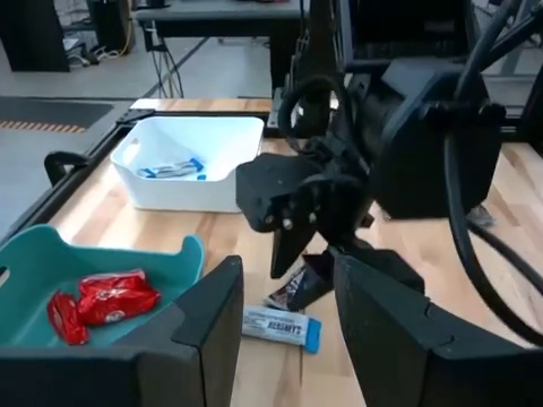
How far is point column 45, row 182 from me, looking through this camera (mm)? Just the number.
2123

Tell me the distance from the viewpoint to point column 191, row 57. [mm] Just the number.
3850

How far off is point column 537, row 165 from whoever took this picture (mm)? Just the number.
573

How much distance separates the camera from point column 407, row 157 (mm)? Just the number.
175

